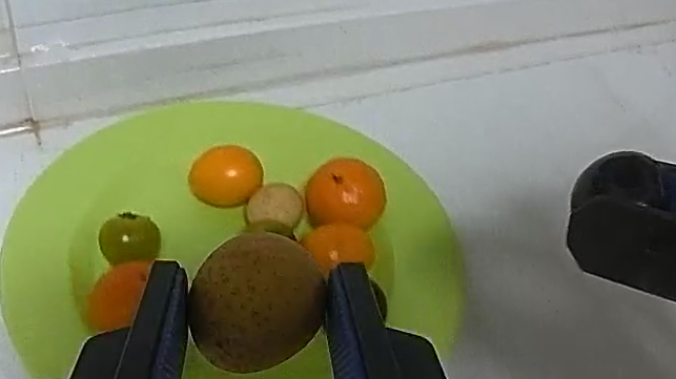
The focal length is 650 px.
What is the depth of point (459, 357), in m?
0.273
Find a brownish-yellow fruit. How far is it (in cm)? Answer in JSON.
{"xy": [254, 296], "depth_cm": 11.0}
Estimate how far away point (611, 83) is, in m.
0.464
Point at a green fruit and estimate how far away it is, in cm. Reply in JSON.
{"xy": [126, 235], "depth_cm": 28.9}
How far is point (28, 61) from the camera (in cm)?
37.1
